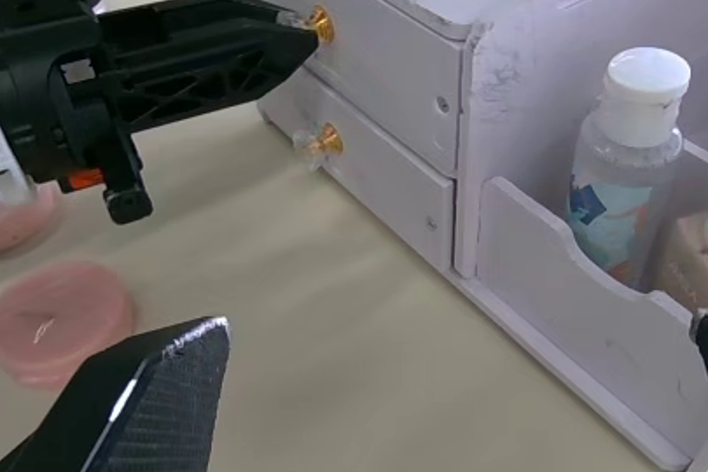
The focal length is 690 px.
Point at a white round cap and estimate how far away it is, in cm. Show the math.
Location: (647, 79)
Edge pixels: (631, 145), (655, 50)
Span in pixels = √((655 - 631)² + (145 - 50)²) = 98 px
True span ≈ 2.8 cm
Depth = focal length × true span / span in pixels = 690 × 2.8 / 98 = 19.7 cm
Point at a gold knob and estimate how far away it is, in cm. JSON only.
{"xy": [320, 25], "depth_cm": 24.8}
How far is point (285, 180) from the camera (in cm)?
33.1
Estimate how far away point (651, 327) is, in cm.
20.0
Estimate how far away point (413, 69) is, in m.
0.222
